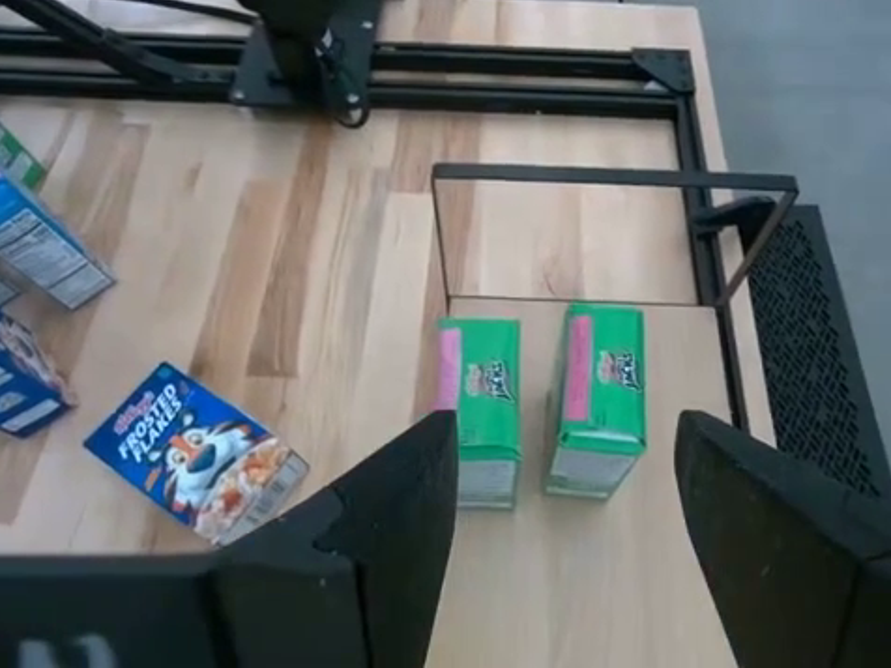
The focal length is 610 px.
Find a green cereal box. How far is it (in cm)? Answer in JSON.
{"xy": [603, 405], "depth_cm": 27.8}
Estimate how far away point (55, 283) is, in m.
0.454
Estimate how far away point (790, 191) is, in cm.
33.3
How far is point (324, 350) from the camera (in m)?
0.475
